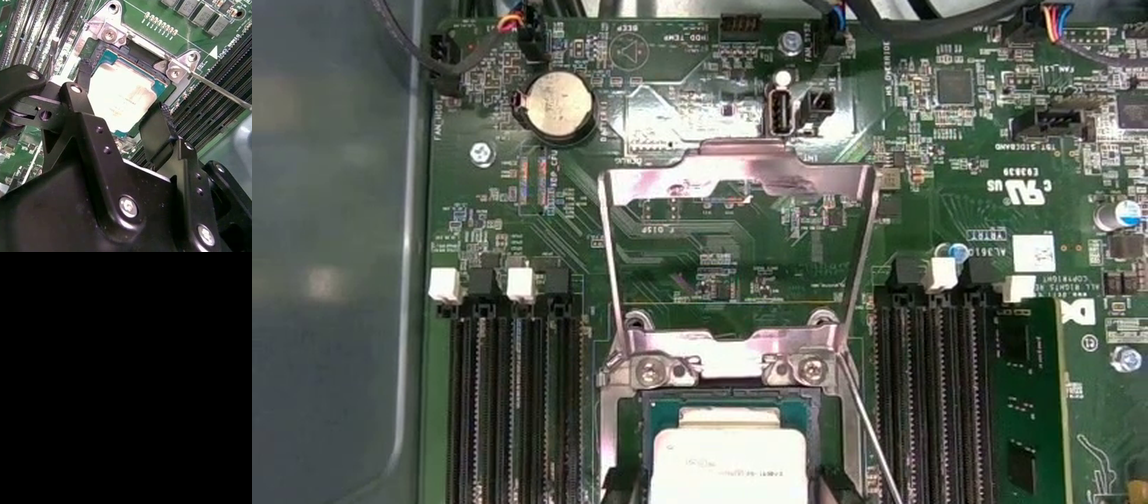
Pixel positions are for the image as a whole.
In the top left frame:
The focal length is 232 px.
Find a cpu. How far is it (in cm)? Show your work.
Location: (124, 97)
Edges: (94, 73), (145, 112)
Size in the image = sqrt((145 - 94)^2 + (112 - 73)^2) = 64 px
True size ≈ 4.3 cm
Depth = focal length * true size / size in the image = 232 * 4.3 / 64 = 15.6 cm
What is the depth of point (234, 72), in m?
0.14
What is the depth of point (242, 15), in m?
0.13
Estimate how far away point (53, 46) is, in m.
0.14
